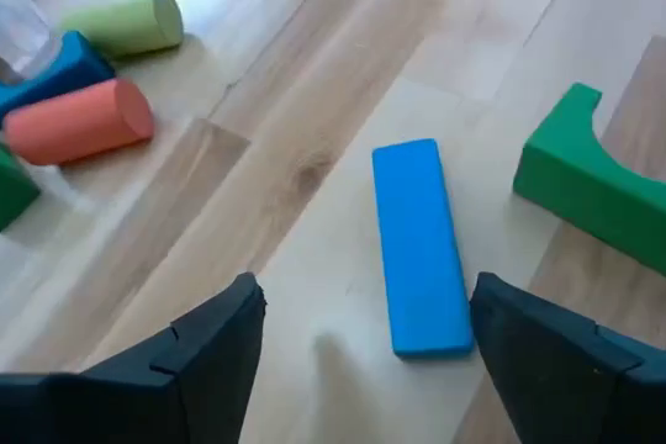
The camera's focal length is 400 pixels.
> Figure out the distance from the fingertips to the blue block located at (422, 270). [mm] Answer in a sentence.
From the end effector fingertips to the blue block located at (422, 270) it is 31mm.
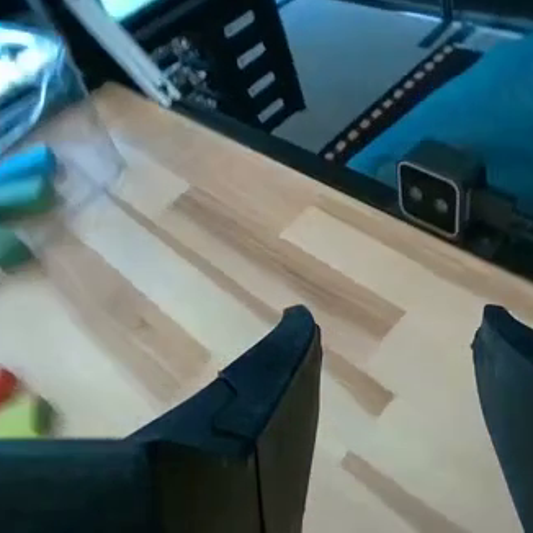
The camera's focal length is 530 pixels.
> Figure out the distance from the fingertips to the green block located at (17, 198). [mm] Answer in a sentence.
From the end effector fingertips to the green block located at (17, 198) it is 424mm.
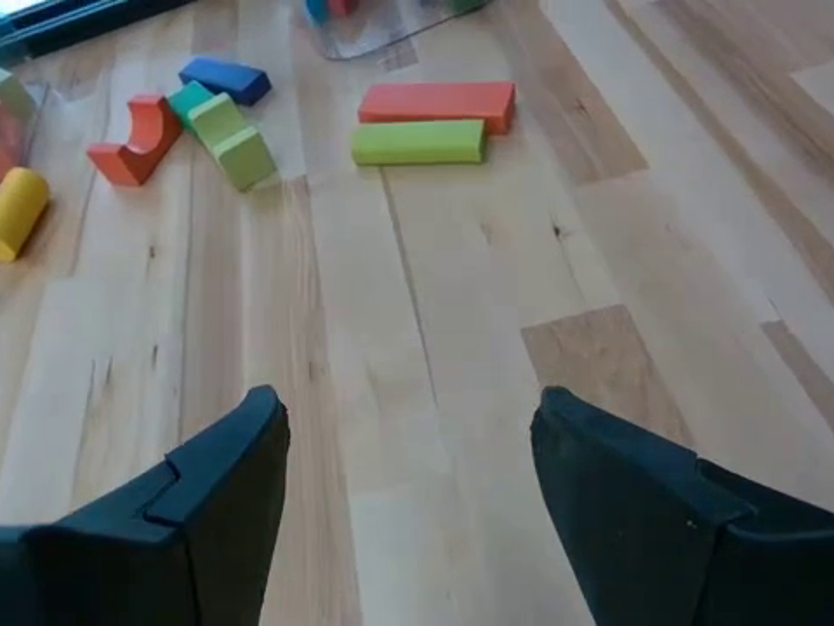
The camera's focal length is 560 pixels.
> Figure out the distance from the fingertips to the blue block located at (233, 79). [mm] Answer in a sentence.
From the end effector fingertips to the blue block located at (233, 79) it is 357mm.
